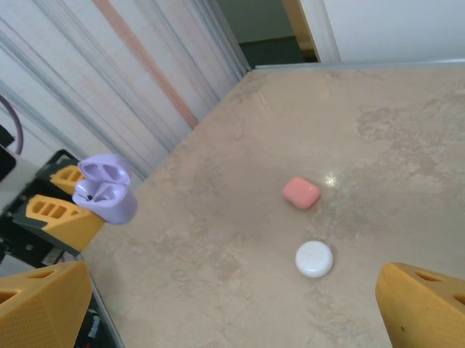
Prompt: Distance from the end of the fingers to the earbud, please. In millimeters, please. Roughly is fine. Leave out the unit.
Response: 155

